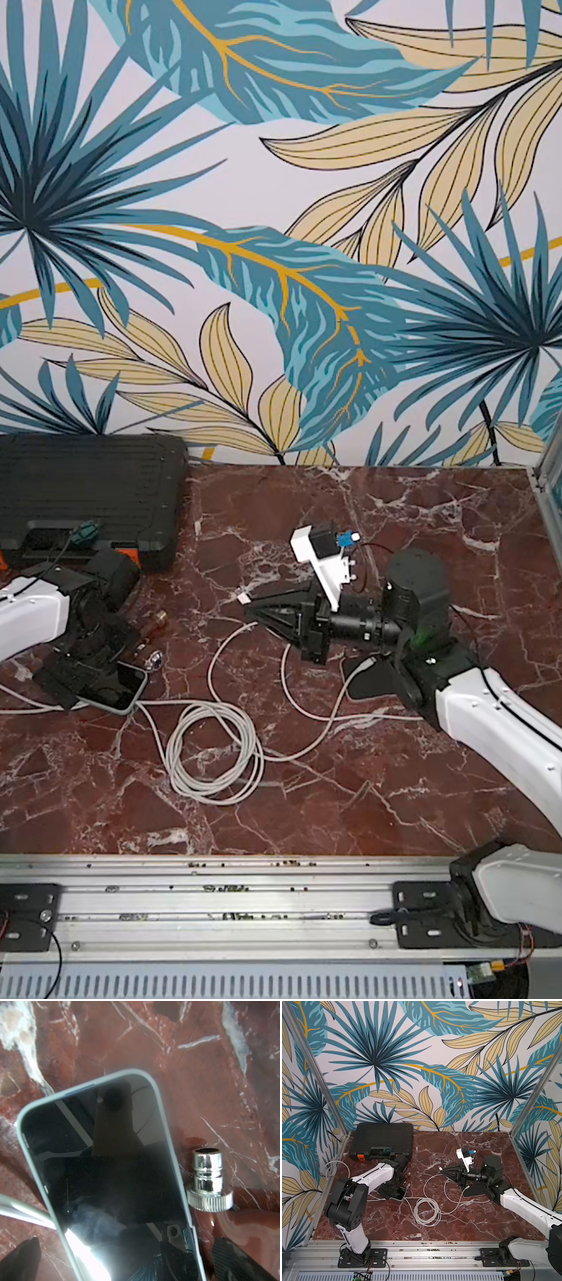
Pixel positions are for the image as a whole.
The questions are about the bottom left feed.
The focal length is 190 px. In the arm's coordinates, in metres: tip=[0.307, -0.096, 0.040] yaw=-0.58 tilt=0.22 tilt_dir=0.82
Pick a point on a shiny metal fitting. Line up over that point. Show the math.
Shiny metal fitting: pixel (206, 1179)
Going straight down, the gripper lands at: (124, 1227)
Error right in the image: about 0.043 m
Error up in the image: about 0.028 m
Image right, in the arm's axes = (cos(yaw), sin(yaw)) = (cos(-0.58), sin(-0.58)) = (0.836, -0.548)
Image up, in the arm's axes = (-sin(yaw), cos(yaw)) = (0.548, 0.836)
Move = error right * image right + error up * image up = 0.043 * (0.836, -0.548) + 0.028 * (0.548, 0.836) = (0.051, 0.000) m
Goal = tip + move = (0.307, -0.096) + (0.051, 0.000) = (0.358, -0.096) m
Distance to move = sqrt(0.051^2 + 0.000^2) = 0.051 m
Lined up already (within 0.02 m)? 0.051 >= 0.02, so no
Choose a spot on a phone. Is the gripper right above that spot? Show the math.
Phone: pixel (112, 1182)
Going straight down, the gripper lands at: (124, 1227)
Error right in the image: about -0.005 m
Error up in the image: about 0.026 m
Image right, in the arm's axes = (cos(yaw), sin(yaw)) = (cos(-0.58), sin(-0.58)) = (0.836, -0.548)
Image up, in the arm's axes = (-sin(yaw), cos(yaw)) = (0.548, 0.836)
Move = error right * image right + error up * image up = -0.005 * (0.836, -0.548) + 0.026 * (0.548, 0.836) = (0.010, 0.024) m
Goal = tip + move = (0.307, -0.096) + (0.010, 0.024) = (0.317, -0.072) m
Distance to move = sqrt(0.010^2 + 0.024^2) = 0.026 m
Lined up (within 0.02 m)? 0.026 >= 0.02, so no
